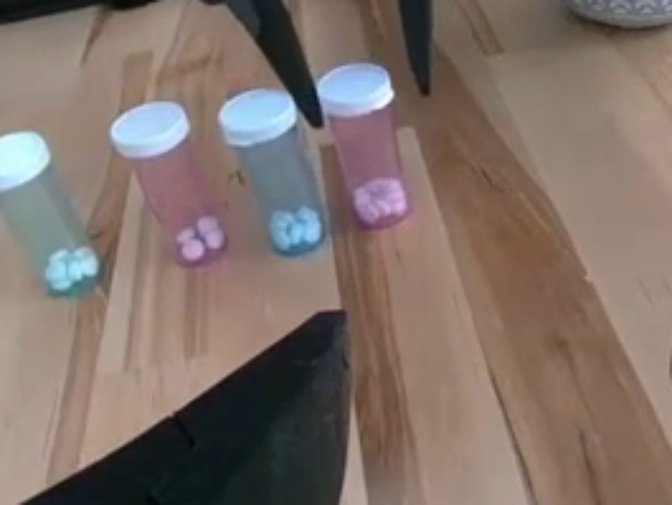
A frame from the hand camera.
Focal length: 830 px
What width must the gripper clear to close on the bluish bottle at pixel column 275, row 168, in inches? 0.9 in
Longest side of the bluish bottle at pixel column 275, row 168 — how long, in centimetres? 6.4 cm
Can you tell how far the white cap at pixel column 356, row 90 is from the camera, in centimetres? 29.5 cm
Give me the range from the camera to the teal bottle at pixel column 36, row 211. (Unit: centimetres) 29.6 cm
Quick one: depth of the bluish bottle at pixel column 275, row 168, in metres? 0.296 m
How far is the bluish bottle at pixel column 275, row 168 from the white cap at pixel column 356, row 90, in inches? 1.6 in
